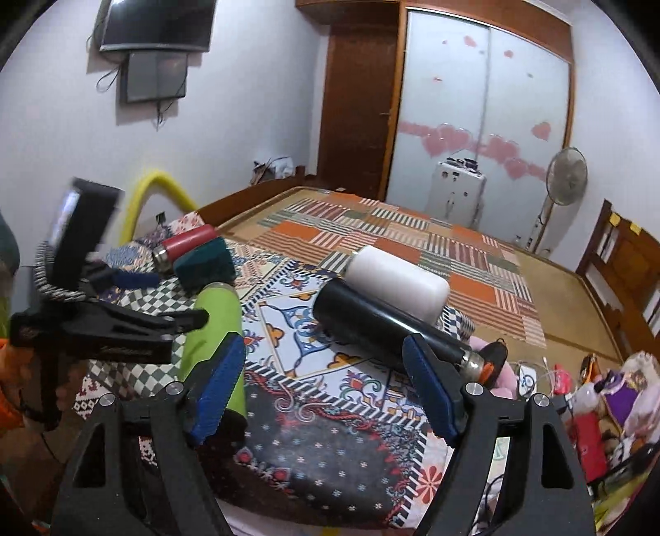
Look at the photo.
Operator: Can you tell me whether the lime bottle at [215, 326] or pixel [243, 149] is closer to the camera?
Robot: the lime bottle at [215, 326]
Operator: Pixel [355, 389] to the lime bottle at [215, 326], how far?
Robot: about 6.2 in
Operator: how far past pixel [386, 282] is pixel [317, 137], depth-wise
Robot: about 92.1 in
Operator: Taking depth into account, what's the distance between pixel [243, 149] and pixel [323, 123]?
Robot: about 49.3 in
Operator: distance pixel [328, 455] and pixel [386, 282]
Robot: about 8.1 in
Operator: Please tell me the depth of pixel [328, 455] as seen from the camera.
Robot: about 7.3 in
